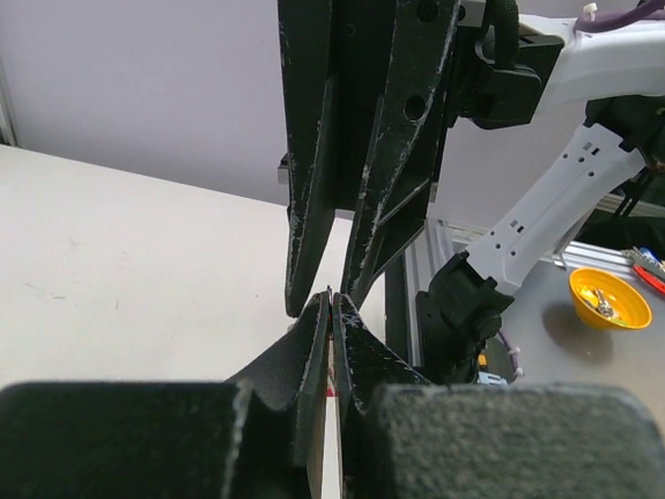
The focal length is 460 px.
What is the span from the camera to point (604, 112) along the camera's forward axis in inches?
17.00

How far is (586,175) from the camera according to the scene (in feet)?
1.465

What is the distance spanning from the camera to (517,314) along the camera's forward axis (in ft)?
2.316

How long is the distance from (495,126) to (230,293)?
1.409 feet

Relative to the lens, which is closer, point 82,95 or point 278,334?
point 278,334

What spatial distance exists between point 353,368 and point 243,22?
70.6 centimetres

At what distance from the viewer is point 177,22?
682 mm

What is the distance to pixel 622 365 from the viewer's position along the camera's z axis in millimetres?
667

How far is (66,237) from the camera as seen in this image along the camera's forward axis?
63.2cm

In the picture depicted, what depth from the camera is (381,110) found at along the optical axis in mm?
164

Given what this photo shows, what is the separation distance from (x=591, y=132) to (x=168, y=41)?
607 millimetres

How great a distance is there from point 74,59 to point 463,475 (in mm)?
878

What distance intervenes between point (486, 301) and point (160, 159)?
2.054 ft

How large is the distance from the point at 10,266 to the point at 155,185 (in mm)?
256

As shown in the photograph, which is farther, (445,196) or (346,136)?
(445,196)

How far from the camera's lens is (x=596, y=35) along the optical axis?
0.325m

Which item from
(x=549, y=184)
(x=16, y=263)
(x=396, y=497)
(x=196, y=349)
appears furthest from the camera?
(x=16, y=263)

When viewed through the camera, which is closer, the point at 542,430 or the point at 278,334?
the point at 542,430

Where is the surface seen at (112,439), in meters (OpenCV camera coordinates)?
(-0.015, 0.013, 0.031)

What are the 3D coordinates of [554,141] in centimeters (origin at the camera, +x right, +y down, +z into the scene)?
(37.2, -18.0, 75.5)

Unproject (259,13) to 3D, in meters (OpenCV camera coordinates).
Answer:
(-0.107, -0.348, 0.667)

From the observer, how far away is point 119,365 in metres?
0.502

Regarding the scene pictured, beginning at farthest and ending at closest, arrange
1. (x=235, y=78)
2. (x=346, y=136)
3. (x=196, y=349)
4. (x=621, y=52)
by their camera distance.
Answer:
1. (x=235, y=78)
2. (x=196, y=349)
3. (x=621, y=52)
4. (x=346, y=136)
